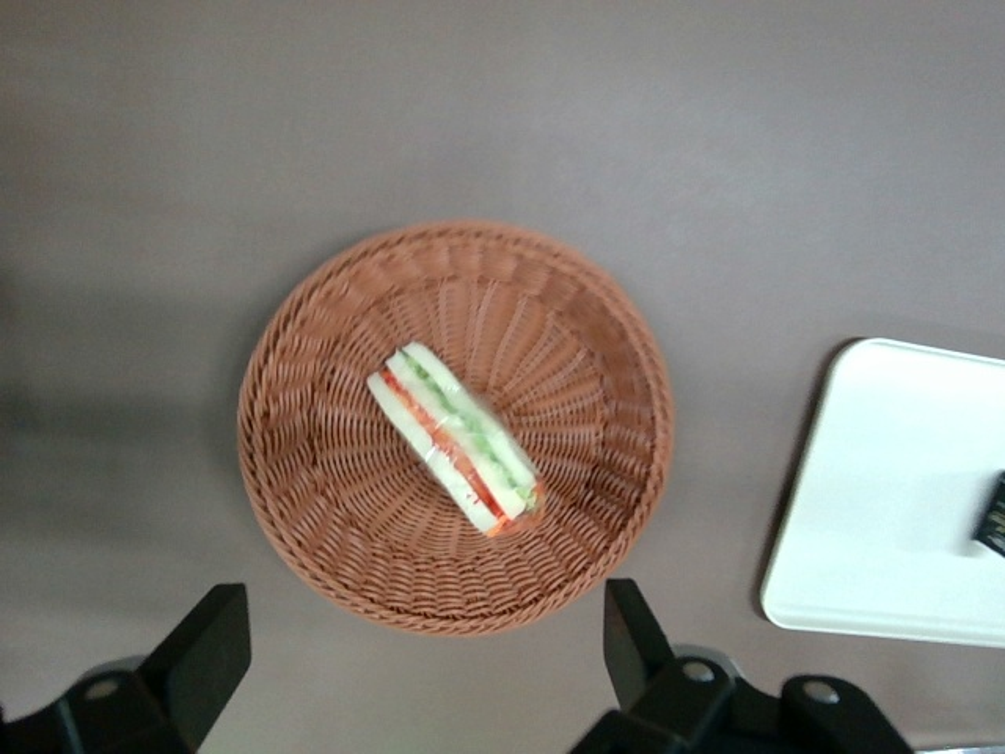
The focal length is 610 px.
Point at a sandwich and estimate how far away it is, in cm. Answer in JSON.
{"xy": [456, 437], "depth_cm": 37.6}
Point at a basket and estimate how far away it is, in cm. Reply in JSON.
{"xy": [314, 519], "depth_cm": 43.7}
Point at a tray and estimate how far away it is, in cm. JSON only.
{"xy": [880, 519], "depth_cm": 53.4}
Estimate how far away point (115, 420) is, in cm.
43.2
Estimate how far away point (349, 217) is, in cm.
41.7
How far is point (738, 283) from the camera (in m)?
0.47
